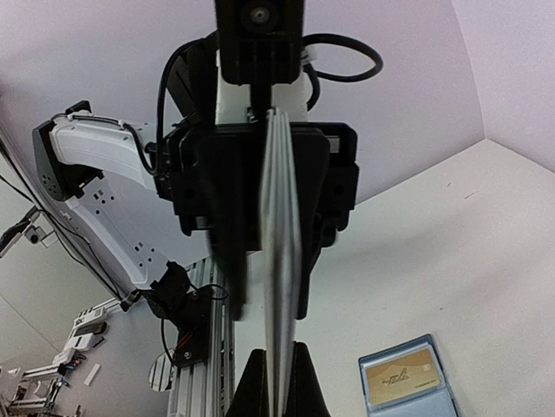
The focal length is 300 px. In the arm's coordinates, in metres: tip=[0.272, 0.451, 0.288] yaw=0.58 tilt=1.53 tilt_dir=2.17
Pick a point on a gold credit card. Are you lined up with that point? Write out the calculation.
Gold credit card: at (411, 373)
Going straight down, the gripper lands: below the image
Gap right in the image ≈ 0.056 m
Gap up in the image ≈ 0.103 m
Image right, in the arm's axes = (cos(yaw), sin(yaw)) = (cos(0.58), sin(0.58)) = (0.836, 0.548)
Image up, in the arm's axes = (-sin(yaw), cos(yaw)) = (-0.548, 0.836)
Move = gap right · image right + gap up · image up = 0.056 · (0.836, 0.548) + 0.103 · (-0.548, 0.836) = (-0.010, 0.117) m
Goal = tip + move = (0.272, 0.451) + (-0.010, 0.117) = (0.262, 0.568) m
Length of the move = √((-0.010)² + 0.117²) = 0.117 m
Lined up (within 0.02 m)? 0.117 ≥ 0.02, so no
